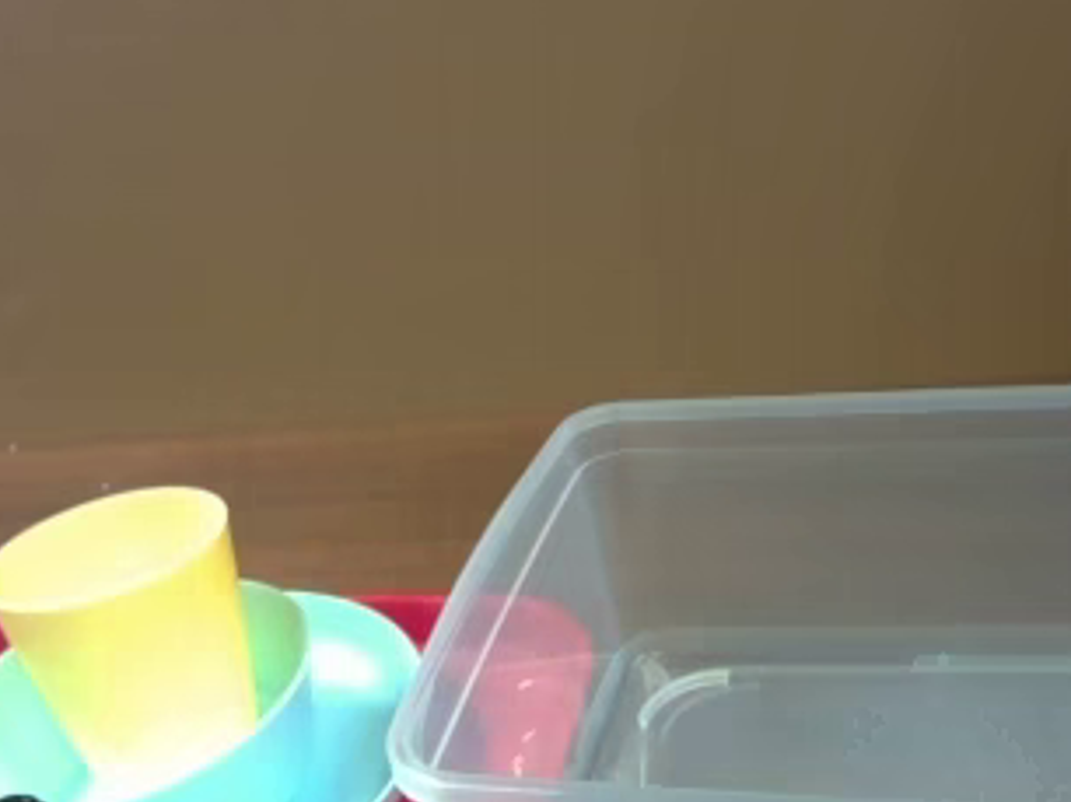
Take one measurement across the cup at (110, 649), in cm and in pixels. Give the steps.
Real size ≈ 6.5 cm
Opposite edges: (37, 686), (237, 586)
Apparent size = √((237 − 37)² + (686 − 586)²) = 224 px
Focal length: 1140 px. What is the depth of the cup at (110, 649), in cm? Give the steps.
Distance from the camera = focal length × real size ÷ apparent size = 1140 × 6.5 ÷ 224 = 33.1 cm
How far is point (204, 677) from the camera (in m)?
0.357
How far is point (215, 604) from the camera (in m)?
0.354
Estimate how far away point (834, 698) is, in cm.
38.1
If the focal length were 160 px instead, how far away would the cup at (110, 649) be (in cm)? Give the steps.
Distance from the camera = focal length × real size ÷ apparent size = 160 × 6.5 ÷ 224 = 4.6 cm
